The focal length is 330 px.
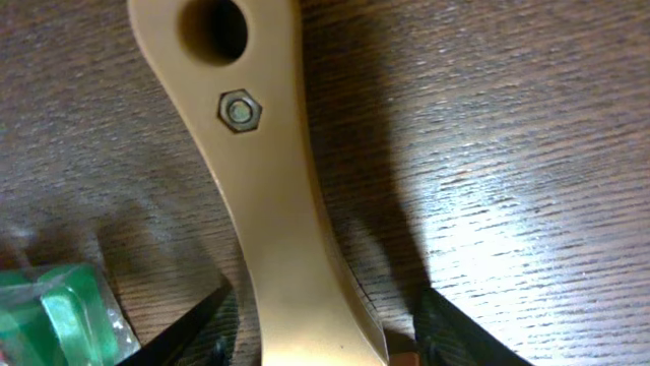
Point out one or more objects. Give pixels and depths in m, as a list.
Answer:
- handle [274,203]: 0.062 m

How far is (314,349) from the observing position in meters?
0.08

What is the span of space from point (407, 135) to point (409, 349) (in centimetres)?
7.0

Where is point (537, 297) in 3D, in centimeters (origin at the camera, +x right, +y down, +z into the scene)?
(6.1, 3.3, 9.3)

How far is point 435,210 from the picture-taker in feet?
0.27

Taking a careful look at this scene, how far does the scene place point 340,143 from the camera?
7.5 centimetres

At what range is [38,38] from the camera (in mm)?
67

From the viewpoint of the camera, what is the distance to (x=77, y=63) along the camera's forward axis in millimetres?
68

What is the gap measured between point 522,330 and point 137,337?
4.74 inches

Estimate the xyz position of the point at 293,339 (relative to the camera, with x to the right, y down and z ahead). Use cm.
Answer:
(-0.7, 3.7, 7.7)

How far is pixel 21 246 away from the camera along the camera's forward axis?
0.09m

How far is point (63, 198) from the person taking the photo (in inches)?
3.27

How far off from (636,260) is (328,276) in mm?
84

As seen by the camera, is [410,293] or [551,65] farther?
[410,293]

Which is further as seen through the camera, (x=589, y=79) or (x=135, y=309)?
(x=135, y=309)

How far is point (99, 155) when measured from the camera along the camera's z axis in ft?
0.26
